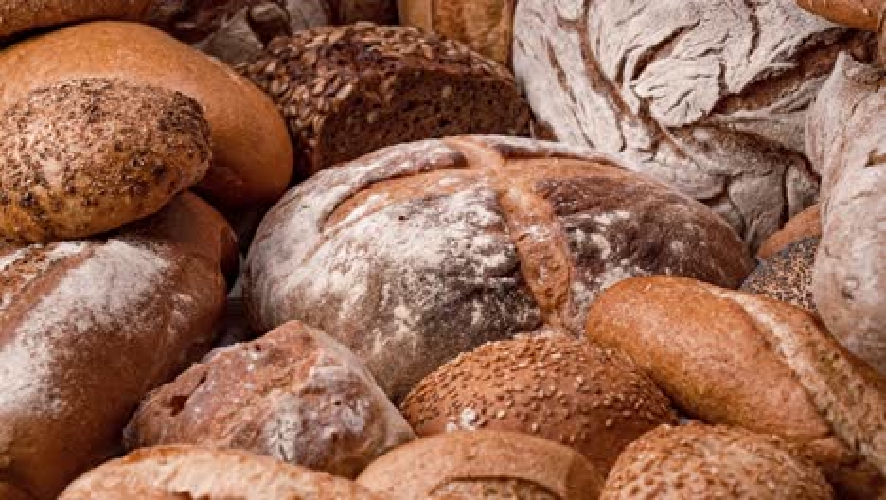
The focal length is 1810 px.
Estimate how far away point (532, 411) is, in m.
0.65
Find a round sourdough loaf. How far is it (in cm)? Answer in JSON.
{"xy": [468, 247], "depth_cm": 76.1}
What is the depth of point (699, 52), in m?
0.86
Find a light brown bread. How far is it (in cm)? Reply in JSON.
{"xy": [277, 406], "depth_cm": 63.5}
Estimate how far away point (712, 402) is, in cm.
65.4
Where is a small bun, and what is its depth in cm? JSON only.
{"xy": [542, 394], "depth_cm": 65.5}
